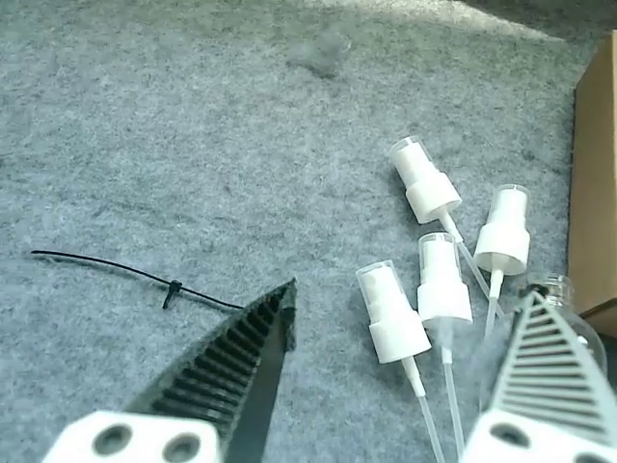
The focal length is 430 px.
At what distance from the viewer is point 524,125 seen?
0.249 metres

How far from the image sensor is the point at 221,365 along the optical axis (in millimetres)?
93

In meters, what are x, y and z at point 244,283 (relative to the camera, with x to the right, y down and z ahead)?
(-0.031, 0.025, 0.211)

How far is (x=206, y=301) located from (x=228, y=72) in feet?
0.472

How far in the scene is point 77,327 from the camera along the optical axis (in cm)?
20.3

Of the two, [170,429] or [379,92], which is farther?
[379,92]

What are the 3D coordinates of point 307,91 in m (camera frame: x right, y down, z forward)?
(-0.001, -0.083, 0.261)

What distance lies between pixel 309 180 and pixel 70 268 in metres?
0.128

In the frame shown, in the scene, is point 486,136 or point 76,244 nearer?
point 76,244

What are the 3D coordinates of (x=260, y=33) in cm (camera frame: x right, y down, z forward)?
(-3.0, -12.7, 28.2)

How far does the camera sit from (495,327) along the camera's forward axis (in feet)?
0.656

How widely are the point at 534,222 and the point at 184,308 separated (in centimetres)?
17.9

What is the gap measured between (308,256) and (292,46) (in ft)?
0.469

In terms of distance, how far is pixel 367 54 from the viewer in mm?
273

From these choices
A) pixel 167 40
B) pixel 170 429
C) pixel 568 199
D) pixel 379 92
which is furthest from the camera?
pixel 167 40

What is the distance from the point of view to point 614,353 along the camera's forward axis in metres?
0.190

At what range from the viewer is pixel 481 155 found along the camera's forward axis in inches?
9.46

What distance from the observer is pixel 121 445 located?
0.072m

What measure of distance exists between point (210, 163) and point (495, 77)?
6.98 inches

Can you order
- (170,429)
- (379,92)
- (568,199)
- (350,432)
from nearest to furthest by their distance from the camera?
(170,429) → (350,432) → (568,199) → (379,92)

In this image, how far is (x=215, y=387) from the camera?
0.087 meters

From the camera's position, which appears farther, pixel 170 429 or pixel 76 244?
pixel 76 244
